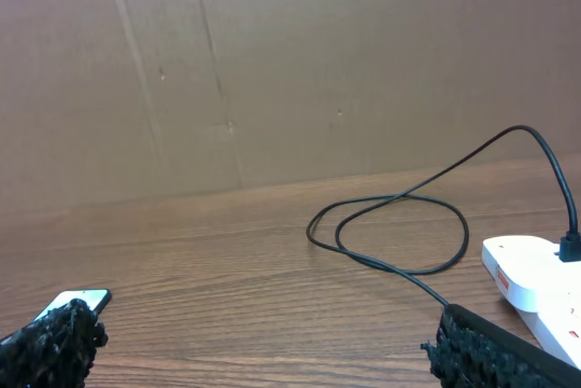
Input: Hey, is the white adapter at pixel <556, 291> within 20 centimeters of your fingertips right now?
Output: Nope.
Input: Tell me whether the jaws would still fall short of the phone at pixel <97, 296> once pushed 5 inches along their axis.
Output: Yep.
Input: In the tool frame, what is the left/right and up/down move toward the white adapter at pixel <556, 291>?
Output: 21.0 centimeters to the right; 10.1 centimeters down.
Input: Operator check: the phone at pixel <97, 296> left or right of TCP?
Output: Left.
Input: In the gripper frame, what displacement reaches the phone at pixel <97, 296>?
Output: 21.0 centimeters to the left; 21.5 centimeters down; 25.3 centimeters forward.
